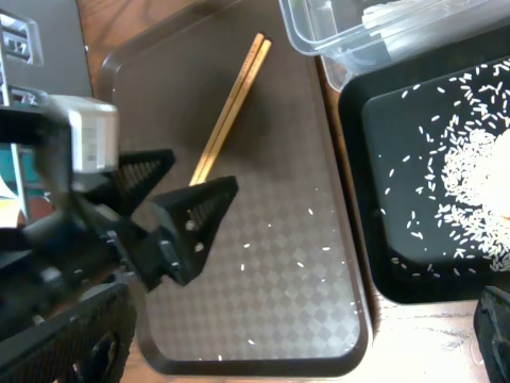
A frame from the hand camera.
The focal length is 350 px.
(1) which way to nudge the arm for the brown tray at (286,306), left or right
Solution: left
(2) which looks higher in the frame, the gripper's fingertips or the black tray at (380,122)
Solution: the black tray at (380,122)
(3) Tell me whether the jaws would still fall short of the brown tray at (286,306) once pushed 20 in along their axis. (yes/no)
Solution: no
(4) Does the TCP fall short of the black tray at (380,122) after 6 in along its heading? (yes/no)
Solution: yes
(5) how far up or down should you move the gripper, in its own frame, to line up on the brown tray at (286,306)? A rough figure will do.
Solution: down 7 in
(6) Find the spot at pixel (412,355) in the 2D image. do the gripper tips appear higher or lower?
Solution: higher
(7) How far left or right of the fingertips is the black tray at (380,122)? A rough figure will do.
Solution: right 3 in
